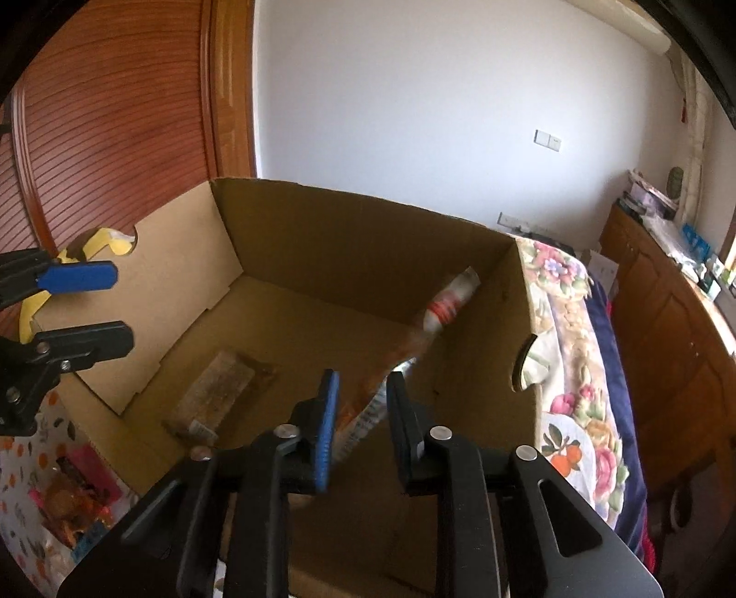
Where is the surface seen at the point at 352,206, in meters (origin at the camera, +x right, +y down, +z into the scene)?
(-0.007, -0.080, 0.222)

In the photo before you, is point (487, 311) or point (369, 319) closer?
point (487, 311)

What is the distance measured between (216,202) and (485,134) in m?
1.644

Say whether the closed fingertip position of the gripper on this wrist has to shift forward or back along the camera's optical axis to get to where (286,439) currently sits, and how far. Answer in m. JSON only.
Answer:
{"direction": "back", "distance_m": 0.056}

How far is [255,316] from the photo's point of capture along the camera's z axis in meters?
0.279

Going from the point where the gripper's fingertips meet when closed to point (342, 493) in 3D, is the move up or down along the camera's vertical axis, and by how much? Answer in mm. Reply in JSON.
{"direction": "down", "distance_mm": 92}

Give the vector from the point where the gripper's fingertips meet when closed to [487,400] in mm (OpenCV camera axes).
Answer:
(66, 14, 3)

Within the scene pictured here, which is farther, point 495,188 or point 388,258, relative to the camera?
point 495,188

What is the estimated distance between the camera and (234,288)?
0.308m

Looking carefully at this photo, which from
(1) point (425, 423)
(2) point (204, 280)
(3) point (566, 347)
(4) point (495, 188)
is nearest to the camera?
(1) point (425, 423)

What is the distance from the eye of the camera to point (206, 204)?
254 mm

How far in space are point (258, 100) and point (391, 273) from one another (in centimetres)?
209.3

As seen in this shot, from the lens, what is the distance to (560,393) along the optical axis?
504 mm

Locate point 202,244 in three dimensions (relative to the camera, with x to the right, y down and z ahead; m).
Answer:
(-0.168, -0.063, 0.261)

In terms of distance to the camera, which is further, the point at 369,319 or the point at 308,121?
the point at 308,121

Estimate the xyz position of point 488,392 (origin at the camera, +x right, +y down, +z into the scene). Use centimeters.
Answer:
(6.9, 4.8, 13.7)

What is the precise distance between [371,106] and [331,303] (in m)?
1.662

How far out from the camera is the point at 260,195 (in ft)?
0.807

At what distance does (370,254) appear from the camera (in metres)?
0.244

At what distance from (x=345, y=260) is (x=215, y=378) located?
0.154 m

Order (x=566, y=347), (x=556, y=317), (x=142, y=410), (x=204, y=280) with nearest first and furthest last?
(x=142, y=410) < (x=204, y=280) < (x=566, y=347) < (x=556, y=317)

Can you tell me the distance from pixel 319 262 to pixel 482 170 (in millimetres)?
1642

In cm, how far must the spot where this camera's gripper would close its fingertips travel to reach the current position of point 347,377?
10.8

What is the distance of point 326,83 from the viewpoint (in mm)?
1386

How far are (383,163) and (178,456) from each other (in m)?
1.848

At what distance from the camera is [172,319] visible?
0.238 m

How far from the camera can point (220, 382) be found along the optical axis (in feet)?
0.646
